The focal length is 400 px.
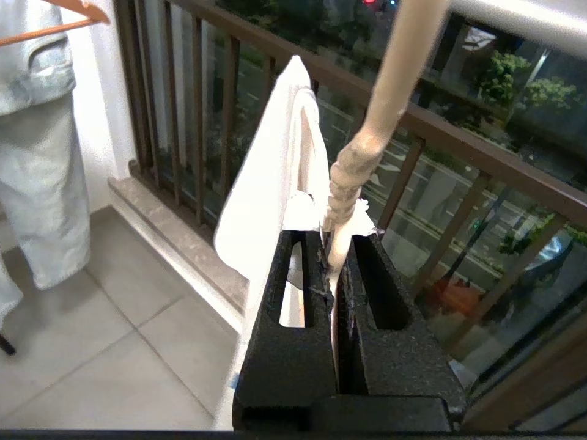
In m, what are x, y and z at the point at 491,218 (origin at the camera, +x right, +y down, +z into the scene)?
(0.341, -0.003, 0.684)

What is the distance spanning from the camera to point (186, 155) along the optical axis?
53.20 inches

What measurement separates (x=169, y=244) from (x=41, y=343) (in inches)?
22.98

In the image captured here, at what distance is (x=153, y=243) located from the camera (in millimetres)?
1671

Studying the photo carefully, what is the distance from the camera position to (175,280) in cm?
166.5

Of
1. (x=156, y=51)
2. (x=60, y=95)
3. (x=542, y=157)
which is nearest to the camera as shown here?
(x=542, y=157)

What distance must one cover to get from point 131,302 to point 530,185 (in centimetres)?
146.7

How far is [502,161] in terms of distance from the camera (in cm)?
59.1

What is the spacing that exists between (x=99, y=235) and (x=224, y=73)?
1.159 metres

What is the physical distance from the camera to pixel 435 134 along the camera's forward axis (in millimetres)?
645

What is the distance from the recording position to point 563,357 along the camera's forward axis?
2.231 feet

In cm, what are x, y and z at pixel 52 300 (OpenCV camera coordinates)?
(-96.3, 32.0, 155.0)

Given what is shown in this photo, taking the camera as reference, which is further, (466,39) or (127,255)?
(127,255)

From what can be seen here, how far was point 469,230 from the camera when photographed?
2.387ft

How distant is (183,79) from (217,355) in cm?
96.4

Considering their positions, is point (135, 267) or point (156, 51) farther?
point (135, 267)

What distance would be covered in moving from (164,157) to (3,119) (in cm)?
68.7

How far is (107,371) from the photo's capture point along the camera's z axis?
54.30 inches

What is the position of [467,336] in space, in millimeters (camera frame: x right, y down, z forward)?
(371, 249, 844)

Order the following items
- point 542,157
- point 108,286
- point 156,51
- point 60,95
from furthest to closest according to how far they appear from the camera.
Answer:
point 108,286 > point 156,51 > point 60,95 > point 542,157

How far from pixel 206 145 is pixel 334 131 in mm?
531

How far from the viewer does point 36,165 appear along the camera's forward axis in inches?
35.77

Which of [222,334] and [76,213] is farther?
[222,334]
